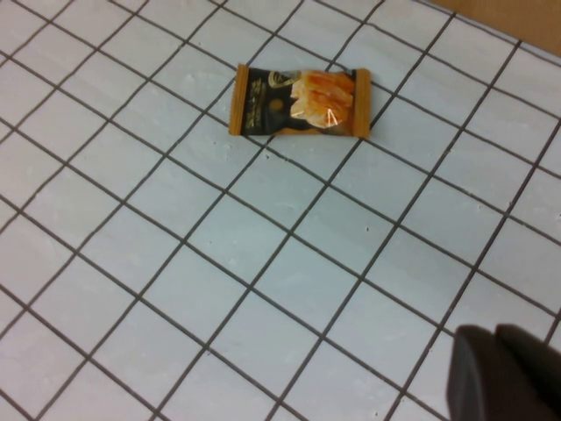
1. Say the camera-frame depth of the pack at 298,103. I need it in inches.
12.7 in from the camera.
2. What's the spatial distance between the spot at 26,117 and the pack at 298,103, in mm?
Best guess: 178 mm.
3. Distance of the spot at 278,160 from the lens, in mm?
328 mm or so.
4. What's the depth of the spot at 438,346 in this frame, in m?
Estimated at 0.277 m.
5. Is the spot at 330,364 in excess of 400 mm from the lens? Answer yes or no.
no
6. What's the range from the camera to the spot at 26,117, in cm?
35.0 cm, roughly.
